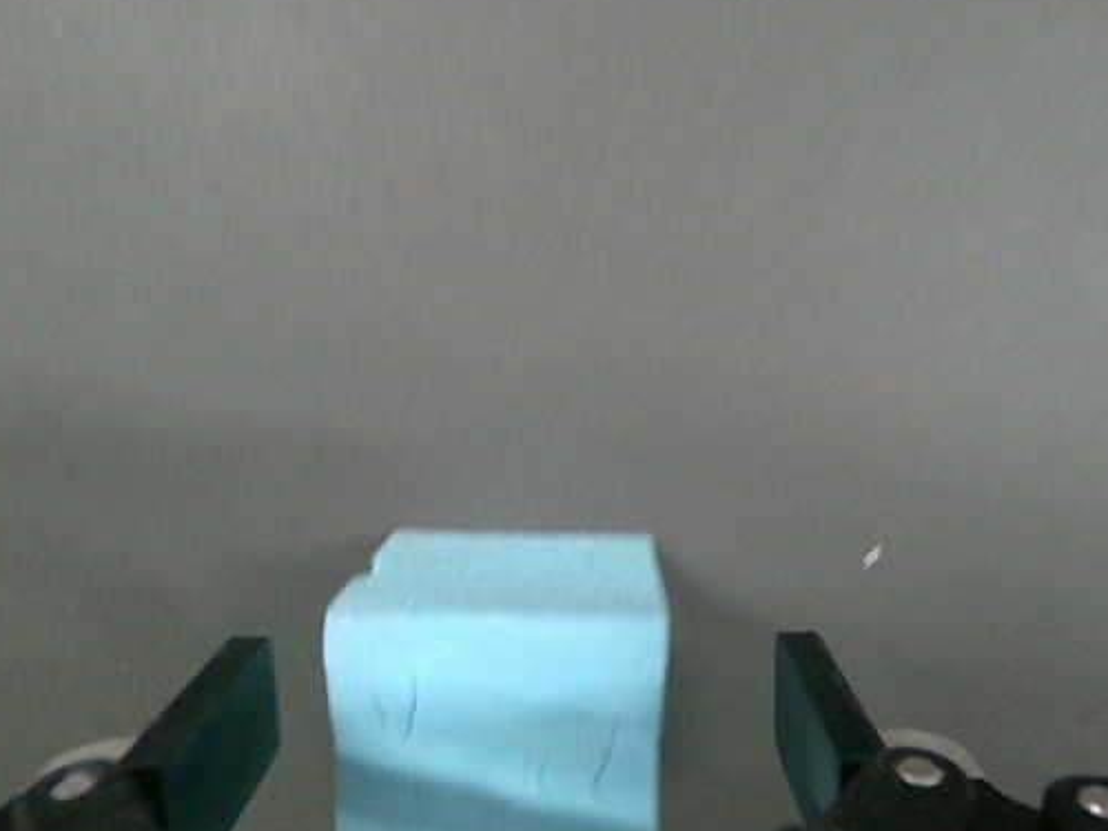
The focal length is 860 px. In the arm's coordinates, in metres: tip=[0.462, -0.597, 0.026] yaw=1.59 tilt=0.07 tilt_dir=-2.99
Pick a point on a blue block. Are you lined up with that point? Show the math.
Blue block: pixel (495, 661)
Where the gripper would land: (529, 691)
Gap right in the image ≈ -0.006 m
Gap up in the image ≈ 0.009 m
Image right, in the arm's axes = (cos(yaw), sin(yaw)) = (cos(1.59), sin(1.59)) = (-0.019, 1.000)
Image up, in the arm's axes = (-sin(yaw), cos(yaw)) = (-1.000, -0.019)
Move = gap right * image right + gap up * image up = -0.006 * (-0.019, 1.000) + 0.009 * (-1.000, -0.019) = (-0.009, -0.006) m
New position = tip + move = (0.462, -0.597) + (-0.009, -0.006) = (0.453, -0.603) m
Length of the move = sqrt((-0.009)^2 + (-0.006)^2) = 0.011 m
Lined up (within 0.02 m)? 0.011 < 0.02, so yes
